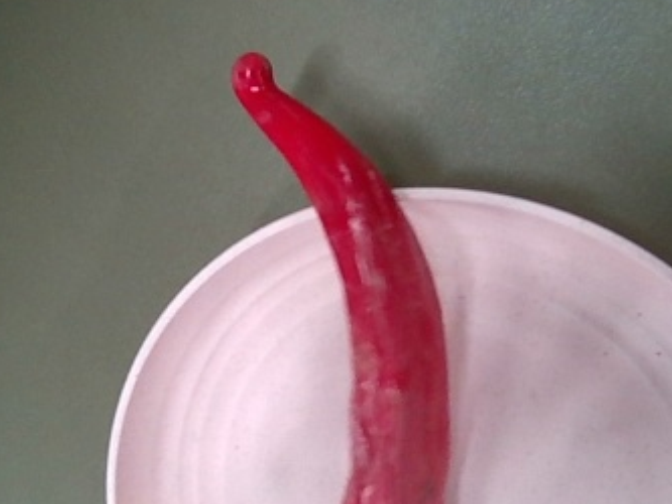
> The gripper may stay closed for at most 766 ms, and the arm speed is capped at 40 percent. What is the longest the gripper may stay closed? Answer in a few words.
766 ms
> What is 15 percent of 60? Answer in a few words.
9
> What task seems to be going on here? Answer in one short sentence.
A pepper seems to be being placed on or picked up from a plate.
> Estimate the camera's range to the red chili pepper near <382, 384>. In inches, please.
8.4
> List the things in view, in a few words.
A red chili pepper, a pale pink plate, a grey-green surface
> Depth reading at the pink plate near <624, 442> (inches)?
8.1
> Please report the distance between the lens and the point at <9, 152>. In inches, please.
10.2
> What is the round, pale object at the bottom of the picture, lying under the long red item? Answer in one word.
Plate
